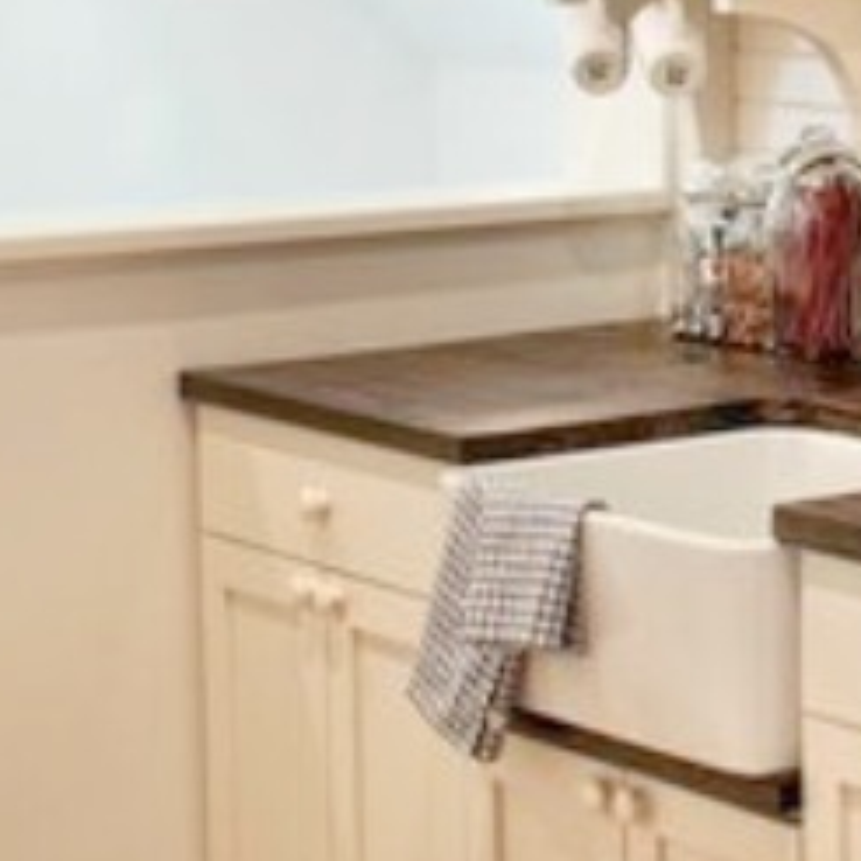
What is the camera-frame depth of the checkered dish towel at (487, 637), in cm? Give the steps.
Edge pixels: (534, 496), (471, 759)
Physical size parallel to the image plane ≈ 25.9 cm
Size in the image = sqrt((534 - 471)^2 + (759 - 496)^2) = 270 px
Focal length ≈ 3480 px
Distance = focal length * physical size / size in the image = 3480 * 25.9 / 270 = 333.8 cm
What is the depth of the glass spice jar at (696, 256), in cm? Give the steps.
Edge pixels: (702, 168), (696, 344)
Physical size parallel to the image plane ≈ 20.6 cm
Size in the image = sqrt((702 - 696)^2 + (344 - 168)^2) = 176 px
Distance = focal length * physical size / size in the image = 3480 * 20.6 / 176 = 407.3 cm
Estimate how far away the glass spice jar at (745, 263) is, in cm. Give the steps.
Edge pixels: (745, 173), (745, 349)
Physical size parallel to the image plane ≈ 20.4 cm
Size in the image = 349 - 173 = 176 px
Distance = focal length * physical size / size in the image = 3480 * 20.4 / 176 = 403.4 cm
